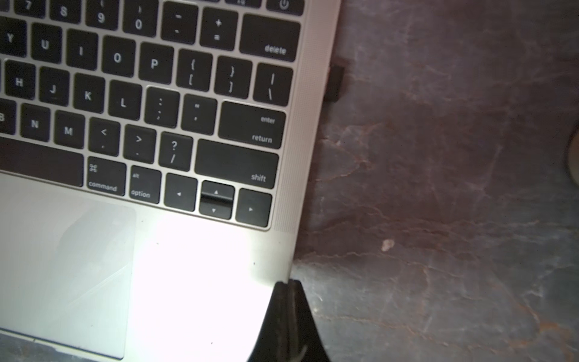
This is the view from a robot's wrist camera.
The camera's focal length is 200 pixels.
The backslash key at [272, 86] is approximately 0.6 inches in width.
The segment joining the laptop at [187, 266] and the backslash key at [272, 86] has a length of 3.7 inches.
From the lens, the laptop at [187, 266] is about 4.1 inches away.
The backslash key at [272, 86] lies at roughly 3.6 inches from the camera.
